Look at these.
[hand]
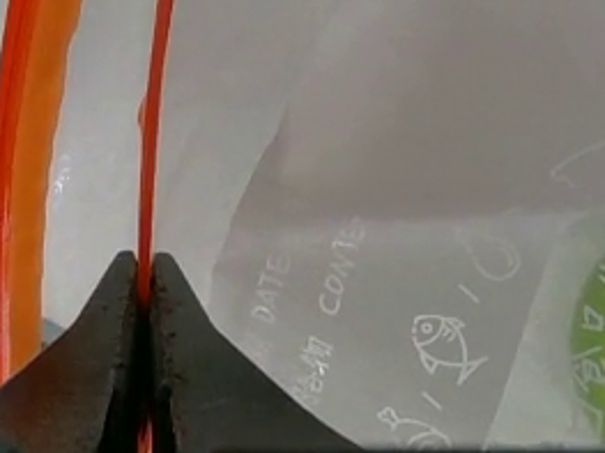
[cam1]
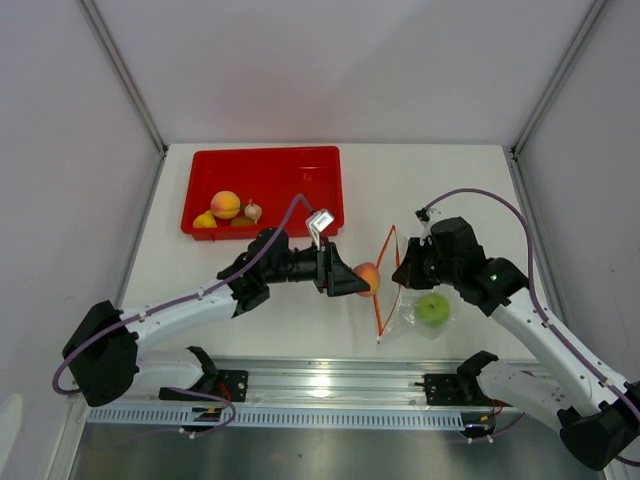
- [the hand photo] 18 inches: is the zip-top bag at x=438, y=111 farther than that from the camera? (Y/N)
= N.
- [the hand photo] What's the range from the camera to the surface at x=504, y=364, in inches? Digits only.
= 13.1
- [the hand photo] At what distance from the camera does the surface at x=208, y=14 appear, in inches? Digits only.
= 12.8
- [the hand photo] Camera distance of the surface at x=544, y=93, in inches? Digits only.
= 12.2
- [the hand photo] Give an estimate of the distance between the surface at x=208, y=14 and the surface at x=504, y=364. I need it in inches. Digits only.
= 6.6
